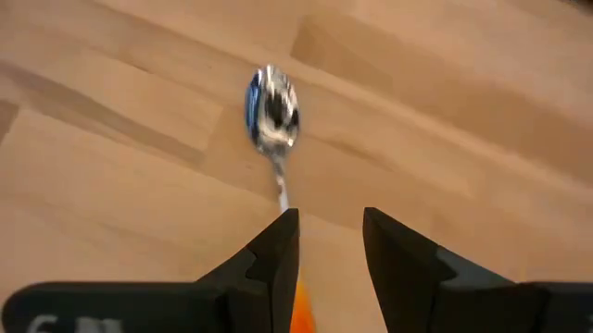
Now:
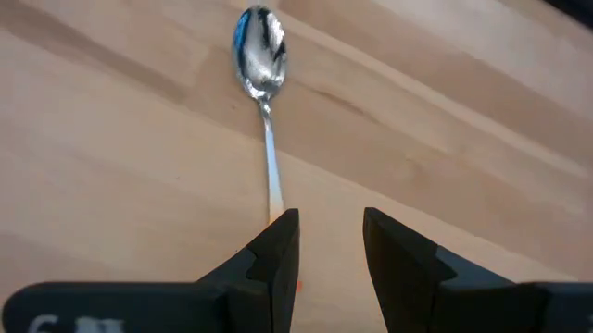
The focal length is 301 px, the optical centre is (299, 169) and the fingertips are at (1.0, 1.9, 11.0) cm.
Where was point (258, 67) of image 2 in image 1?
[269, 127]
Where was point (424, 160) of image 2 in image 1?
[446, 207]
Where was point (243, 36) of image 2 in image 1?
[255, 105]
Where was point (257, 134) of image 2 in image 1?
[271, 194]
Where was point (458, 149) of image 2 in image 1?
[483, 192]
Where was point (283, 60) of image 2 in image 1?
[294, 121]
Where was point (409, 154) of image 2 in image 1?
[429, 202]
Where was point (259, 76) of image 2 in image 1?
[273, 138]
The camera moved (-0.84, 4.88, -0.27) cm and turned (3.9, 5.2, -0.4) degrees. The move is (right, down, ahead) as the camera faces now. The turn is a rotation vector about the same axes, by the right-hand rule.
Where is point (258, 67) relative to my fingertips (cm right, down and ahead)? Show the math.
Same point in image 1: (269, 127)
Lens distortion: small
Without the rotation = (269, 127) rotated by (-3.9, -5.2, 0.4) degrees = (242, 147)
Disparity in y = 147 - 67 = 80 px
Pixels from centre = 147 - 169 = -22 px
Depth = (focal length · move down - pixels from centre · move ahead) / disparity = (301 · 4.88 - (-22) · (-0.27)) / 80 = (1468.88 - 5.94) / 80 = 1462.94 / 80 = 18.3 cm
Right of the camera = (x - centre x) · depth / focal length = (258 - 299) · 18.3 / 301 = -2.5 cm
Down from the camera = (y - centre y) · depth / focal length = (67 - 169) · 18.3 / 301 = -6.2 cm
From the fingertips = (right, down, depth) - fingertips = (-2.5, -6.2, 18.3) - (1.0, 1.9, 11.0) = (-3.5, -8.1, 7.3) cm
Would closing now pinch that exact spot? no
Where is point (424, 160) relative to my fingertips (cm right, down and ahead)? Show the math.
Same point in image 1: (446, 207)
Lens distortion: small
Without the rotation = (446, 207) rotated by (-3.9, -5.2, 0.4) degrees = (415, 227)
Disparity in y = 227 - 160 = 67 px
Pixels from centre = 227 - 169 = 58 px
Depth = (focal length · move down - pixels from centre · move ahead) / disparity = (301 · 4.88 - 58 · (-0.27)) / 67 = (1468.88 - (-15.66)) / 67 = 1484.54 / 67 = 22.2 cm
Right of the camera = (x - centre x) · depth / focal length = (424 - 299) · 22.2 / 301 = 9.2 cm
Down from the camera = (y - centre y) · depth / focal length = (160 - 169) · 22.2 / 301 = -0.7 cm
From the fingertips = (right, down, depth) - fingertips = (9.2, -0.7, 22.2) - (1.0, 1.9, 11.0) = (8.2, -2.6, 11.2) cm
Would closing now pinch that exact spot? no
